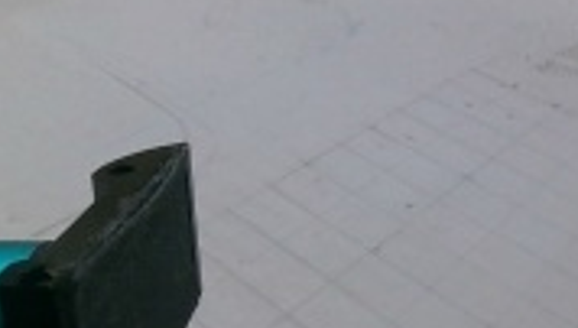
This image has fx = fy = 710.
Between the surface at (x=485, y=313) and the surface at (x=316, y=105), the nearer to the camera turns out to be the surface at (x=485, y=313).
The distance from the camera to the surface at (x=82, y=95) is 304 mm.
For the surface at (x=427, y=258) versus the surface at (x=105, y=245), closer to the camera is the surface at (x=105, y=245).
